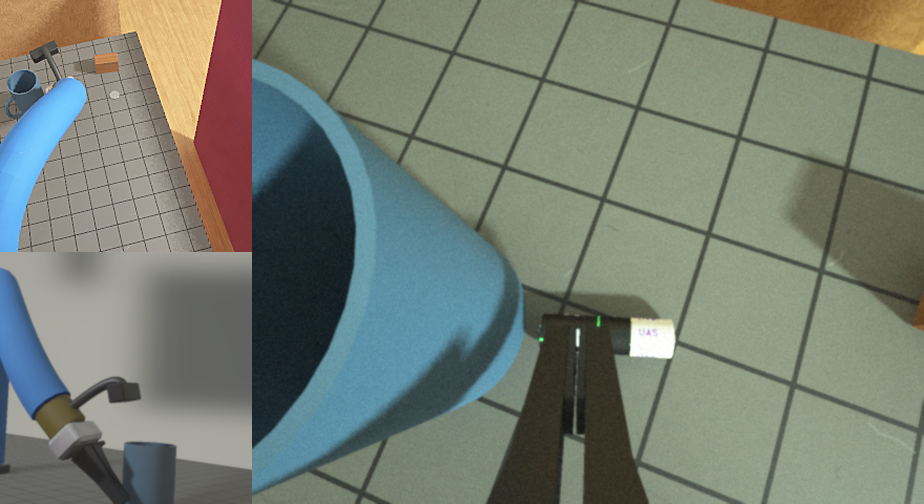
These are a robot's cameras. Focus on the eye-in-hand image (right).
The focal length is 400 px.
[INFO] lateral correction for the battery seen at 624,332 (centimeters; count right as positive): 1.6
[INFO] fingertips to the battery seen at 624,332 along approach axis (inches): 0.8
